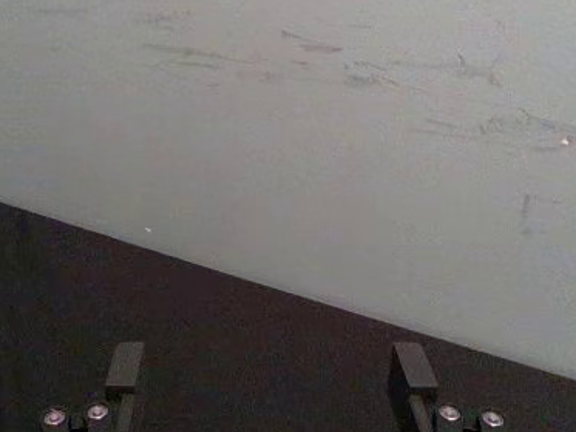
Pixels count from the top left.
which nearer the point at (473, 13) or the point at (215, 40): The point at (473, 13).
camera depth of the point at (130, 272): 43.5 centimetres.
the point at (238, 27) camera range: 37.9 centimetres.
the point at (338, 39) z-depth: 36.5 centimetres.
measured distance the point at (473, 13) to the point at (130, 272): 28.2 centimetres.
